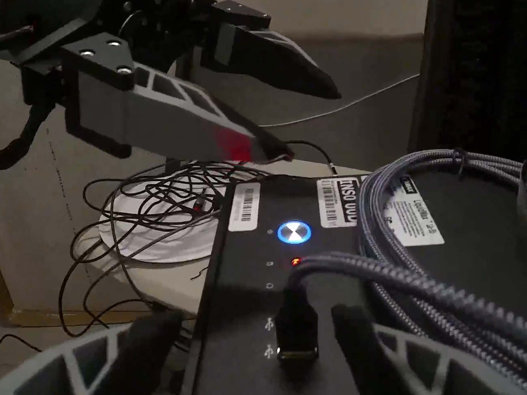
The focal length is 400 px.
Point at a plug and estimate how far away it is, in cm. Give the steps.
Location: (297, 334)
Edges: (293, 288), (299, 362)
Apparent size = sqrt((299 - 293)**2 + (362 - 288)**2) = 74 px
True size ~ 2.8 cm
Depth = focal length * true size / apparent size = 400 * 2.8 / 74 = 15.1 cm
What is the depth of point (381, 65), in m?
0.999
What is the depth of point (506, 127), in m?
0.906
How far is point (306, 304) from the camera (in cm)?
15.2
